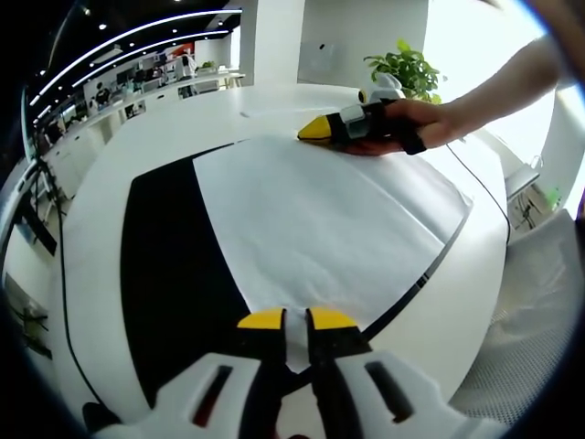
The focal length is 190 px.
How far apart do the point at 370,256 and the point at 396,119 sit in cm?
20.1

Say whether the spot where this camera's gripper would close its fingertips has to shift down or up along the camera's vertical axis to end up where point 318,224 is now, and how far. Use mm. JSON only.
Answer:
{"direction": "up", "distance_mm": 54}

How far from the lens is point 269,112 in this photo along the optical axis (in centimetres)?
43.2

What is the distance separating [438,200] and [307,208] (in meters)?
0.186

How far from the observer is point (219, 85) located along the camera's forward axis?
10.010 feet

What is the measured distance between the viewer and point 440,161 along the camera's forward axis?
336 mm

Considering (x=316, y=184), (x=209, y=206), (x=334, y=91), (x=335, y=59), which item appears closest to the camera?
(x=209, y=206)

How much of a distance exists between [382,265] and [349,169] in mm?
136

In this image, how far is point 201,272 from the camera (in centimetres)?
13.6

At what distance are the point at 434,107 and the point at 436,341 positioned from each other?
0.925ft

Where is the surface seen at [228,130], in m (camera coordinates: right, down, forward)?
(-0.132, -0.175, 0.336)

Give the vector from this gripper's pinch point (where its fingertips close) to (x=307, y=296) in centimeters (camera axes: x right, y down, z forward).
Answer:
(0.5, -0.4, 1.3)

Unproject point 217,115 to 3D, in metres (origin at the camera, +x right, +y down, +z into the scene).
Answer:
(-0.202, -0.266, 0.415)

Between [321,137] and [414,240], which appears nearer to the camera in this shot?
[414,240]

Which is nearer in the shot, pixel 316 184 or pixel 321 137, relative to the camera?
pixel 316 184

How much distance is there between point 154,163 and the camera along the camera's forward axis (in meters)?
0.251

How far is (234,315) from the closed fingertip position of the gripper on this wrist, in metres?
0.046

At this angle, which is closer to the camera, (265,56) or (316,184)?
(316,184)

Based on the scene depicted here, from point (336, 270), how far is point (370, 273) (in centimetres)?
2.8

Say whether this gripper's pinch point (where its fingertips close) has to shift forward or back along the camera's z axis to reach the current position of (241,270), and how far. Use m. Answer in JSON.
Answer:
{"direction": "forward", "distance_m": 0.024}

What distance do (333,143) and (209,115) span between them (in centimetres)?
35.8

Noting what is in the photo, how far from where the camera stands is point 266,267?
0.143 meters

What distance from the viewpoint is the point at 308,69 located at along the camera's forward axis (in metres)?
2.664

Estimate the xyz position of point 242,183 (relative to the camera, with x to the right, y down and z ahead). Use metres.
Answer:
(-0.061, -0.041, 0.213)

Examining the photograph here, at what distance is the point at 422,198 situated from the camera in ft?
0.684

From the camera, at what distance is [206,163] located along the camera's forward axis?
24.4 cm

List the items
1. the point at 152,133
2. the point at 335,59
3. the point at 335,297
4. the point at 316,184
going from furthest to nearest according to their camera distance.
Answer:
the point at 335,59, the point at 152,133, the point at 316,184, the point at 335,297
